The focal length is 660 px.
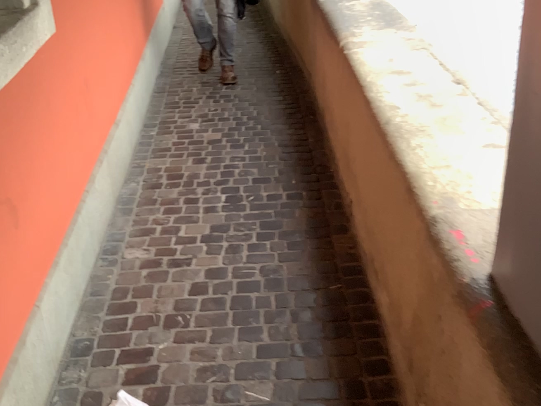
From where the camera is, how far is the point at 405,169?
6.00 feet

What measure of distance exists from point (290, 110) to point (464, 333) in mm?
3172

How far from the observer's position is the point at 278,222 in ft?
9.72

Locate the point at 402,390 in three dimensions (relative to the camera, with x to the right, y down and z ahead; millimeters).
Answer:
(384, 543, 1894)

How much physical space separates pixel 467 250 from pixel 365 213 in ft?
3.16

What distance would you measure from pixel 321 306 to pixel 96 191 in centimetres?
118

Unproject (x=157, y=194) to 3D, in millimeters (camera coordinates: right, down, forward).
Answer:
(-556, -40, 3290)

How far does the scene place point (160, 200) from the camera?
323 cm

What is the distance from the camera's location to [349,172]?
2.79 metres

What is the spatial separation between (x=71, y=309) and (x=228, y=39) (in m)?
3.09

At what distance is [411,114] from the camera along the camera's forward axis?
7.18 ft

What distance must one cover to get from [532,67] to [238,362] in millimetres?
1366

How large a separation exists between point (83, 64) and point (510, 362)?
2315mm

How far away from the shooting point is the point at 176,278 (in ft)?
8.47

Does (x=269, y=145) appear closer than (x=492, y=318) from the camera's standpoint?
No

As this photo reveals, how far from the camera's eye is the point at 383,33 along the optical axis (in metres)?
3.25

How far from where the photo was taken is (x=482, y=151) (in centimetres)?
190

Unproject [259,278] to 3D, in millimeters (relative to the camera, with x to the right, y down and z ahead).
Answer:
(-41, 291, 2548)

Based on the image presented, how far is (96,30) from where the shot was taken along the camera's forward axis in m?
3.15
